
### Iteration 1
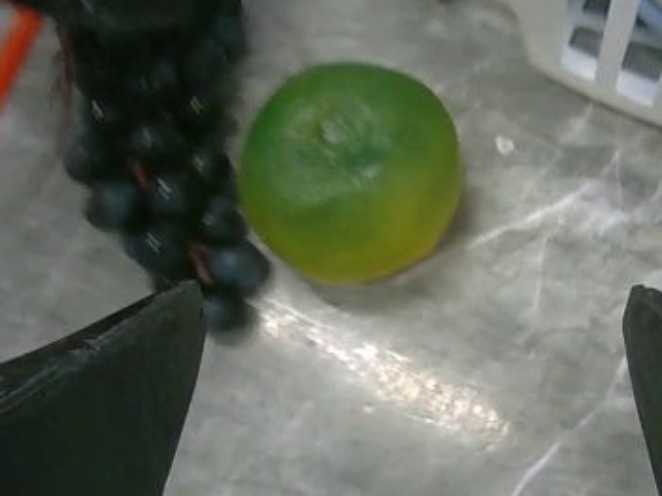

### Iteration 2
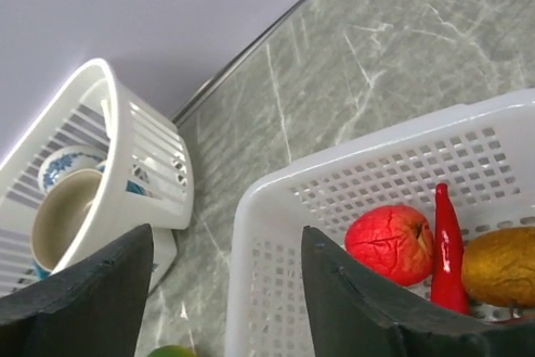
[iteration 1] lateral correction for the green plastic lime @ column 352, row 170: left
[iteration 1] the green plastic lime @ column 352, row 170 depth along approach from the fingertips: 0.072 m
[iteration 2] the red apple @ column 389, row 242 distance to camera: 0.321 m
